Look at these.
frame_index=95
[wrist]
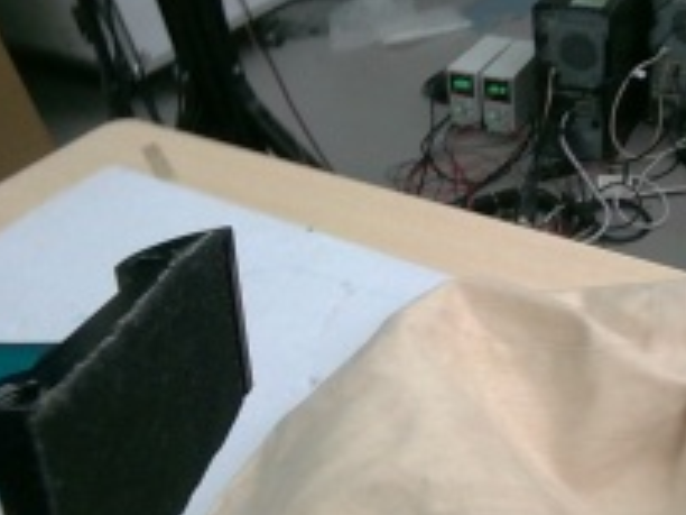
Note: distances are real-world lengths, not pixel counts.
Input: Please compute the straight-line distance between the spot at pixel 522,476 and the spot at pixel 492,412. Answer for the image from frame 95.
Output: approximately 4 centimetres
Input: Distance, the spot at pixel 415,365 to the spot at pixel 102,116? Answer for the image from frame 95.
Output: approximately 206 centimetres
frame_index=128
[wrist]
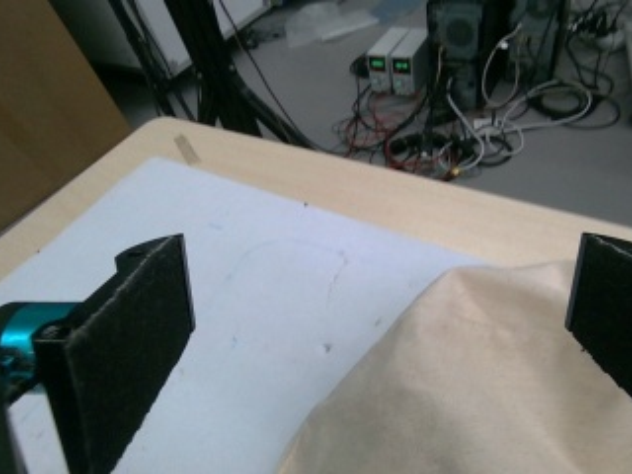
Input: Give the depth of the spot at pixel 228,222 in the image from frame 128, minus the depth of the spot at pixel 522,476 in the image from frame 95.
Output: 9 centimetres
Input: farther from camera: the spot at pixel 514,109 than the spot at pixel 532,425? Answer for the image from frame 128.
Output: yep
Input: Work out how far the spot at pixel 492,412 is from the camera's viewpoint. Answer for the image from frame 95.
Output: approximately 29 centimetres
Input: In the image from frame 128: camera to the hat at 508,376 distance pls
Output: approximately 19 centimetres
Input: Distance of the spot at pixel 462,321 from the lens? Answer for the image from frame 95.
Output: approximately 31 centimetres
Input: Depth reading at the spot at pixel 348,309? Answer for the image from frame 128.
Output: approximately 26 centimetres
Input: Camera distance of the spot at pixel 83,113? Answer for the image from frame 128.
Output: approximately 157 centimetres
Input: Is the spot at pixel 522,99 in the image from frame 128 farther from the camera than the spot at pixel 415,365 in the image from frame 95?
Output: yep
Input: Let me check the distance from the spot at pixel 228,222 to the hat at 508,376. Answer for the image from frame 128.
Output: approximately 23 centimetres
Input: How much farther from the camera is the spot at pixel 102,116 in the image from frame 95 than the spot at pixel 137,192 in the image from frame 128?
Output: 178 centimetres
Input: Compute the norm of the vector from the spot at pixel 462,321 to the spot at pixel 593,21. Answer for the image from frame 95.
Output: approximately 125 centimetres
